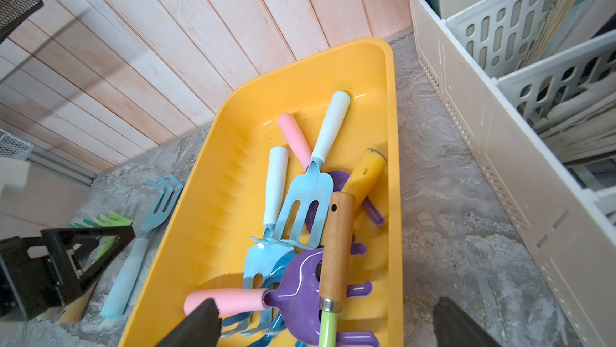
Rotate the picture 90 degrees clockwise: which edge, bottom or top, is the yellow storage box seen at x=207, y=205 now closer to?
=> Top.
With the least rotation, the arm should get the yellow storage box seen at x=207, y=205 off the edge of the image. Should the camera yaw left or right?
=> Right.
